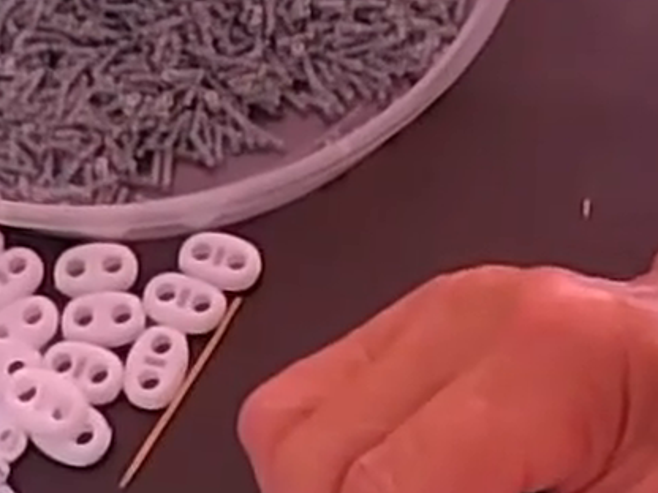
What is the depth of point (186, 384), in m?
0.323
